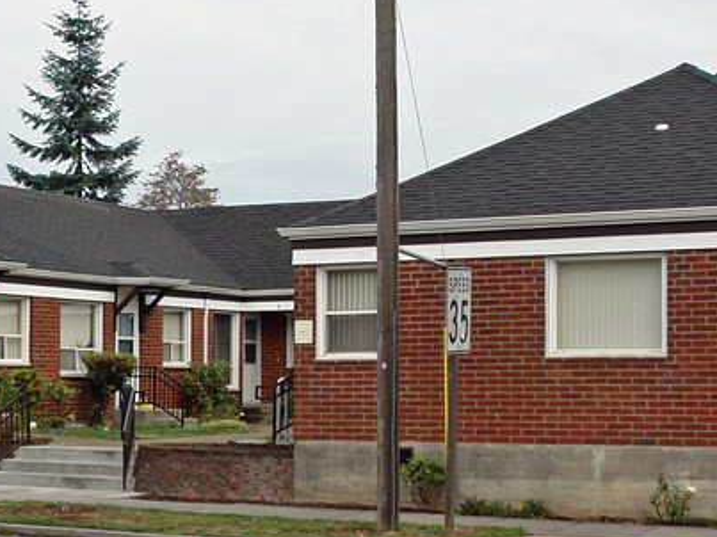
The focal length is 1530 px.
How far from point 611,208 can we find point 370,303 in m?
3.41

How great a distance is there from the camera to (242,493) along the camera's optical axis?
70.5ft

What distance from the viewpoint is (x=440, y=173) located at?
22.2 meters

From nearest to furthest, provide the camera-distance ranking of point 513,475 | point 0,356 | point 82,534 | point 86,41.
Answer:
point 82,534 < point 513,475 < point 0,356 < point 86,41

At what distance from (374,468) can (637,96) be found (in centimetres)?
669

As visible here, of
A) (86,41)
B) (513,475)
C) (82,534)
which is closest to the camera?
(82,534)

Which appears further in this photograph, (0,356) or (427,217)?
(0,356)

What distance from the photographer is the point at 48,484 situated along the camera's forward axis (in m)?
22.7

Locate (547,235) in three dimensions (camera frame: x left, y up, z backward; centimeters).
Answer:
(-233, 40, -2062)

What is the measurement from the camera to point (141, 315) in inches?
1262

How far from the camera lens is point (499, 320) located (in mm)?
20897

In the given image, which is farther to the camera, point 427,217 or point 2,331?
point 2,331

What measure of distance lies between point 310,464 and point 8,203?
13.9 m

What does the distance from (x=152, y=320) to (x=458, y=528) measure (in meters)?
15.2

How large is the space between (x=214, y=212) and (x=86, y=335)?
1014 centimetres

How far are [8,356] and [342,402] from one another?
9046 millimetres

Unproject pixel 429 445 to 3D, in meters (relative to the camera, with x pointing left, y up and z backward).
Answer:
(-0.91, -2.36, -20.88)

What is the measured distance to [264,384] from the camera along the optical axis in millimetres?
35442

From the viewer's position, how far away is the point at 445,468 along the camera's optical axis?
1923cm

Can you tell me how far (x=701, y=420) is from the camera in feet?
65.6

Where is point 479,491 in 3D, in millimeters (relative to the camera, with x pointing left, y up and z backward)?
(-1536, -2935, -20675)

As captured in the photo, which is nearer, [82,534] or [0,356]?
[82,534]

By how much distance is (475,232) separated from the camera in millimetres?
20887
